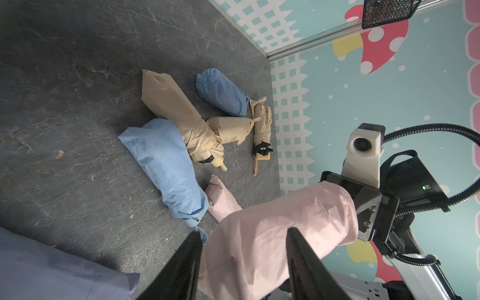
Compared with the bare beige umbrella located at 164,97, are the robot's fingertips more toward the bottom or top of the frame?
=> bottom
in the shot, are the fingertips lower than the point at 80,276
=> no
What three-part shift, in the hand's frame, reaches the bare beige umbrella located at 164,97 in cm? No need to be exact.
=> left by 11; up by 4; forward by 18
